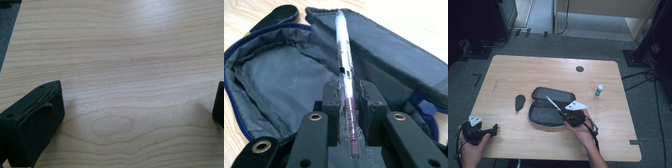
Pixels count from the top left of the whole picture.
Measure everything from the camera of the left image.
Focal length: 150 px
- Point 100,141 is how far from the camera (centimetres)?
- approx. 9.0cm
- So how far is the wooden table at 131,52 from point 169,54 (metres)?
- approx. 0.028m
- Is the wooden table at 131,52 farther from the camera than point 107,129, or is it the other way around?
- the wooden table at 131,52
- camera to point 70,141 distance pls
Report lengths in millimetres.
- approx. 91mm
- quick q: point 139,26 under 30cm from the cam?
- yes
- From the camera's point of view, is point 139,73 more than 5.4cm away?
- yes
